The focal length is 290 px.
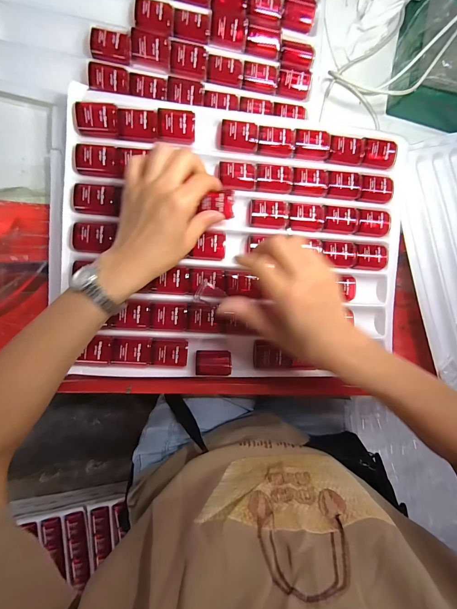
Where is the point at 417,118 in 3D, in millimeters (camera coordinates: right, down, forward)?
(263, -258, 399)

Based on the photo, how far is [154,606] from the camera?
0.176 metres

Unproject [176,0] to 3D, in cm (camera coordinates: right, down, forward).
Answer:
(-6.0, -35.3, 34.0)

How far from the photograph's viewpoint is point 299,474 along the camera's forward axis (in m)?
0.287

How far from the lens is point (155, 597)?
18.1 cm

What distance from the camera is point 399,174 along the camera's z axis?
14.08 inches

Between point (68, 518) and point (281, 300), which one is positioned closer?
point (281, 300)

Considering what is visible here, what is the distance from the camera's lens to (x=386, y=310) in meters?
0.364

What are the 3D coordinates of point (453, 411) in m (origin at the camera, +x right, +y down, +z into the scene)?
(0.210, 0.099, 0.265)

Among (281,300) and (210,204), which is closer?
(281,300)

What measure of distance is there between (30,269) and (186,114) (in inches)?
9.99

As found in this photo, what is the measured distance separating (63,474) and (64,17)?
2.707ft

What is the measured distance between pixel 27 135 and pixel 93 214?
140 millimetres

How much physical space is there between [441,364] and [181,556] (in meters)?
0.373

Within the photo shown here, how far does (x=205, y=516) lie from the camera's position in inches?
9.60

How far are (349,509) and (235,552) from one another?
103 mm

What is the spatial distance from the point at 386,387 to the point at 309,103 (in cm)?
35.5

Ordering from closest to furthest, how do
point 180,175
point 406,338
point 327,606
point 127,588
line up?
point 327,606
point 127,588
point 180,175
point 406,338

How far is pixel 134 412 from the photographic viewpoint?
786 mm

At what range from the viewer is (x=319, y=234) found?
0.358 meters

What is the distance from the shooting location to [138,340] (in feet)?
1.043

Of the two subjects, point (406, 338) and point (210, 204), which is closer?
point (210, 204)

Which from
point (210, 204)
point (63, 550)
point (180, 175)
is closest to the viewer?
point (180, 175)
